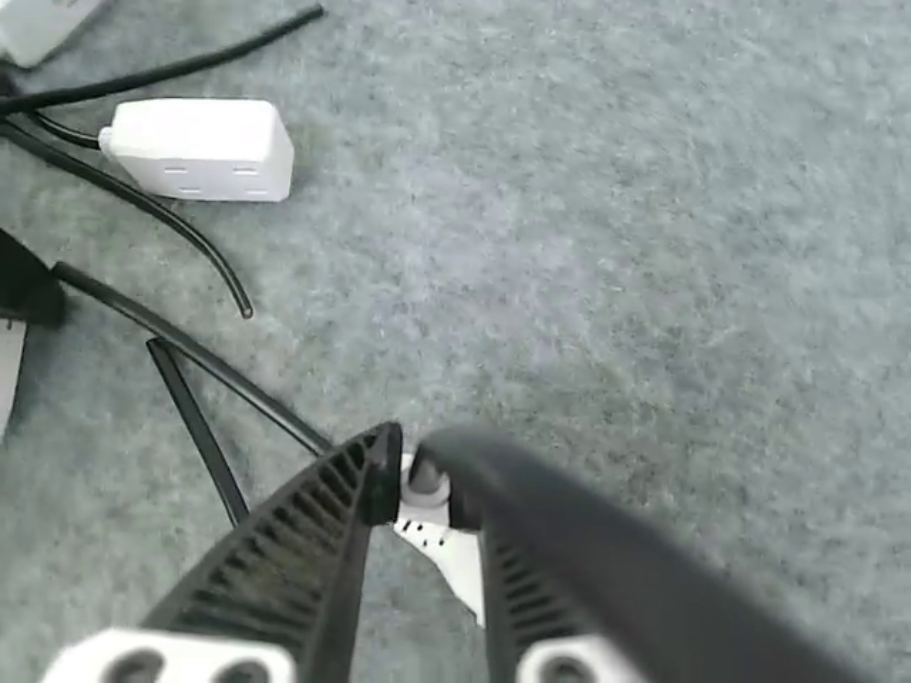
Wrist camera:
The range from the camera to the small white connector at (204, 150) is 19.9 centimetres.
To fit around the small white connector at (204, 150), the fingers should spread 3.3 centimetres.
